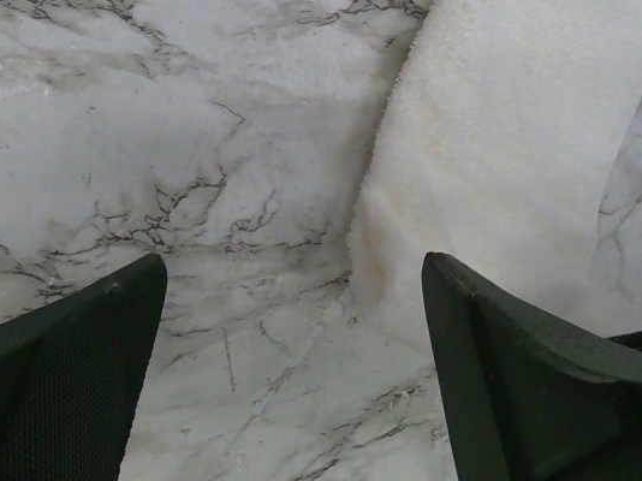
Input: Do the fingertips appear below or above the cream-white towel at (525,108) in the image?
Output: The fingertips appear below the cream-white towel at (525,108) in the image.
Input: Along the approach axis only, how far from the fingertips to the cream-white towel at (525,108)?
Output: 13.0 cm in the pointing direction.
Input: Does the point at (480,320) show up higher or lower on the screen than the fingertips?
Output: In the picture, the point at (480,320) appears lower than the fingertips.
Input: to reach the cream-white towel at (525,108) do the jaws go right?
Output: yep
